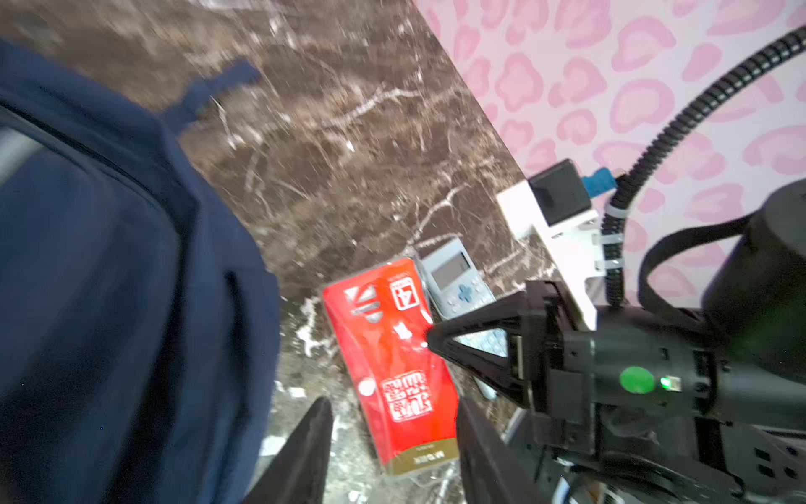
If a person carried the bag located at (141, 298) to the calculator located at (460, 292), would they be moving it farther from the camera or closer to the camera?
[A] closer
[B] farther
B
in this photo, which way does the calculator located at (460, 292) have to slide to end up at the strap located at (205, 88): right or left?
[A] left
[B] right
A
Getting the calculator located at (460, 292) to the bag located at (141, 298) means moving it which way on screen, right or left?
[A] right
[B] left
B
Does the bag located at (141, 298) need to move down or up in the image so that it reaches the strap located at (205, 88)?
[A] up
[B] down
A
